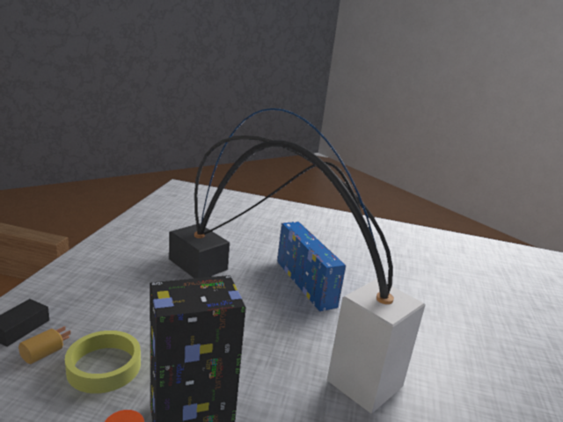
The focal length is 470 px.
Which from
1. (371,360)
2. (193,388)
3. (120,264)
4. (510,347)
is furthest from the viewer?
(120,264)

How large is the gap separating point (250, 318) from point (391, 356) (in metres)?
0.256

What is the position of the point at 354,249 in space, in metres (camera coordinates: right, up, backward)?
(0.159, -0.083, -1.011)

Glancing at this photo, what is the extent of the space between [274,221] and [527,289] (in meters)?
0.548

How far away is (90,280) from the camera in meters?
0.793

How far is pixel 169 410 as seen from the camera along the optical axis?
1.632ft

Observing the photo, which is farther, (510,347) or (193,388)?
(510,347)

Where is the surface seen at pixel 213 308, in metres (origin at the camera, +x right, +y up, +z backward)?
(-0.068, -0.097, -0.469)

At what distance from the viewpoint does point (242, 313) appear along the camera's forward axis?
1.570 ft

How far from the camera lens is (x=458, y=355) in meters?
0.717

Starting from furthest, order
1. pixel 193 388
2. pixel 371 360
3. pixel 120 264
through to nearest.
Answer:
pixel 120 264 → pixel 371 360 → pixel 193 388

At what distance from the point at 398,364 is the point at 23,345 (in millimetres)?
480

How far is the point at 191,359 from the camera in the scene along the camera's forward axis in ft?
1.574

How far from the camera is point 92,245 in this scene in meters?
0.902

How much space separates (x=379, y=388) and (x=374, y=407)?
3.1cm

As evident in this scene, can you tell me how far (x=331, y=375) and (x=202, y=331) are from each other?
0.236m

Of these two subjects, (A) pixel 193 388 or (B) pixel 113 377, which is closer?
(A) pixel 193 388

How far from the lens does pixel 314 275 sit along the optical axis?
788 mm

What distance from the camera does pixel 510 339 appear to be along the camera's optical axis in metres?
0.769

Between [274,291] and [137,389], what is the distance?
0.993 feet

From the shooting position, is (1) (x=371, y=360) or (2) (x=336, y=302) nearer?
(1) (x=371, y=360)

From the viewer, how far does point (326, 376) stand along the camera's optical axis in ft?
2.113

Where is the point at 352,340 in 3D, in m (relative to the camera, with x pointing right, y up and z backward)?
(0.089, -0.163, -0.586)
